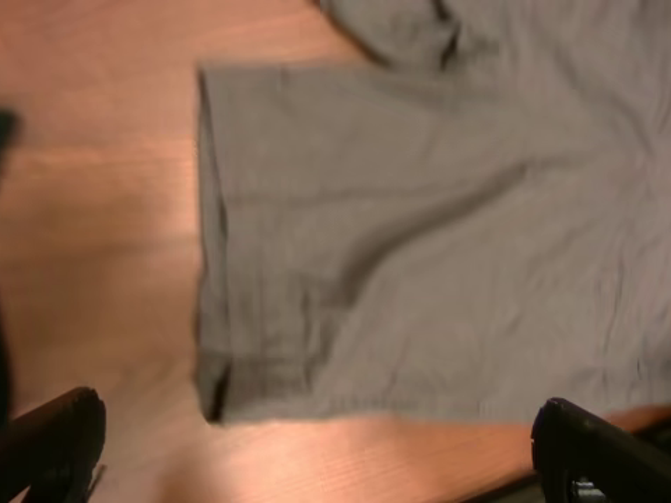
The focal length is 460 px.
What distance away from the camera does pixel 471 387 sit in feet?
1.436

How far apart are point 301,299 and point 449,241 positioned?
0.146m

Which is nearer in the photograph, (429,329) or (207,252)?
(207,252)

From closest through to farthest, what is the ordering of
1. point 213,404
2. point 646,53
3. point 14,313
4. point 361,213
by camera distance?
1. point 14,313
2. point 213,404
3. point 361,213
4. point 646,53

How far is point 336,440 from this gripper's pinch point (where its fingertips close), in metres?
0.325

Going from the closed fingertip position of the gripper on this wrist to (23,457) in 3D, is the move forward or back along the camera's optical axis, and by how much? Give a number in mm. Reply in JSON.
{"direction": "back", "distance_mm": 27}

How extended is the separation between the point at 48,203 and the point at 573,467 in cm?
33.1

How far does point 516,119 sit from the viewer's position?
428 mm

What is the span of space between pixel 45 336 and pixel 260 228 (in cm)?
16.9

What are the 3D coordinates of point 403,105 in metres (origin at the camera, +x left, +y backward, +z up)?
(-0.057, -0.387, 0.124)

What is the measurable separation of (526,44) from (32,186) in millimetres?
428

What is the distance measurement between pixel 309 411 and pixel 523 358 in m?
0.224

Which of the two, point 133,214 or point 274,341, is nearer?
point 133,214

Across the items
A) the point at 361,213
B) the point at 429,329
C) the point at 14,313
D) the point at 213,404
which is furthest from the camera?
the point at 429,329

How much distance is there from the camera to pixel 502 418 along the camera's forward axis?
454 millimetres

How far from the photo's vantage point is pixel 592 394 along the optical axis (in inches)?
19.41

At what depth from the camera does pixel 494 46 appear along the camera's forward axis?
413mm

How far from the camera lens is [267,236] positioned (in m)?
0.355

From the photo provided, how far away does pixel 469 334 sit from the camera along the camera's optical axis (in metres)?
0.431

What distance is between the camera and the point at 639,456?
0.068 metres

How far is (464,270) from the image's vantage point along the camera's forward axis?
423 millimetres

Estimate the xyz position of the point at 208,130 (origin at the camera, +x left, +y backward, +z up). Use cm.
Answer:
(9.4, -33.3, 8.9)

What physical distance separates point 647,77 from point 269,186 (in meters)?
0.422

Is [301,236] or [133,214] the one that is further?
[301,236]

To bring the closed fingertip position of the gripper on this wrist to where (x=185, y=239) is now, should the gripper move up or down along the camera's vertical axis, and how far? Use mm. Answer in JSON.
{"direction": "up", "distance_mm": 43}

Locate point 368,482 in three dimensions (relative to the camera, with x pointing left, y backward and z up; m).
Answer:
(-0.029, -0.408, -0.209)

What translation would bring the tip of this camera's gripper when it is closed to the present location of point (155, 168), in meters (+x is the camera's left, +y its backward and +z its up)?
(0.125, -0.227, 0.094)
